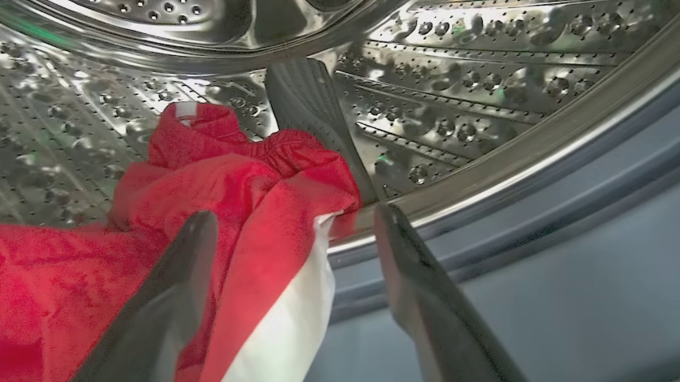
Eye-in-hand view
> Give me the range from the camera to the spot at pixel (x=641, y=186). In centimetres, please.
approx. 14.2 cm
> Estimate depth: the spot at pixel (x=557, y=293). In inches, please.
approx. 5.9 in
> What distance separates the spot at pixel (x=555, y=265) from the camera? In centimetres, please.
approx. 15.2 cm
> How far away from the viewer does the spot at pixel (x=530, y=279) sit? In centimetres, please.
approx. 15.4 cm
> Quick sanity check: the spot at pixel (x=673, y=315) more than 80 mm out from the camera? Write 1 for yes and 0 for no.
1
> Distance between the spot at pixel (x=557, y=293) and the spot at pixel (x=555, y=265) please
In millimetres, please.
approx. 9 mm
